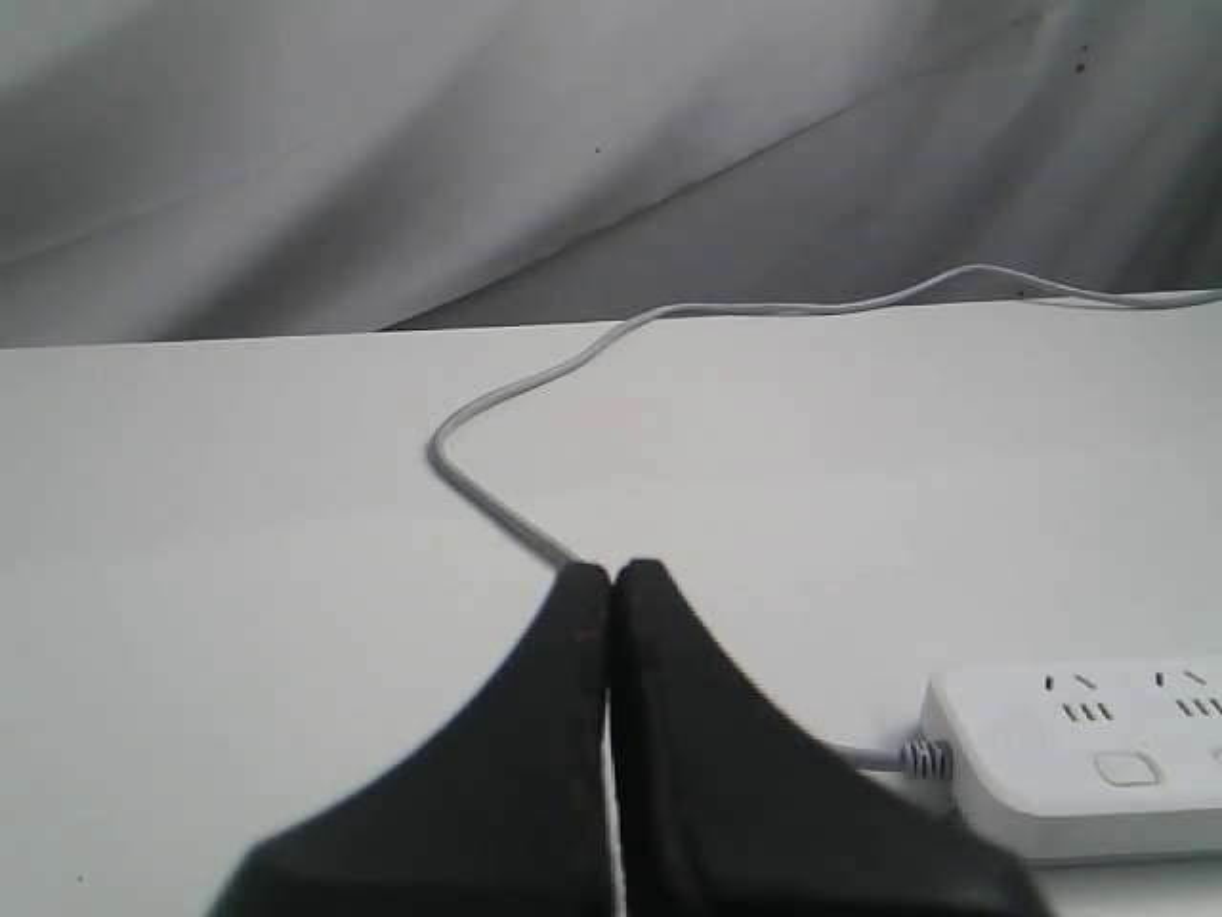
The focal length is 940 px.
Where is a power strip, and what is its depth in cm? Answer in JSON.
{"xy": [1081, 757], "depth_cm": 30.2}
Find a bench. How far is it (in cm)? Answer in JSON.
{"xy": [231, 575], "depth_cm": 44.0}
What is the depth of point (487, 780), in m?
0.067
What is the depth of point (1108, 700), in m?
0.322
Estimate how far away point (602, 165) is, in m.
0.903
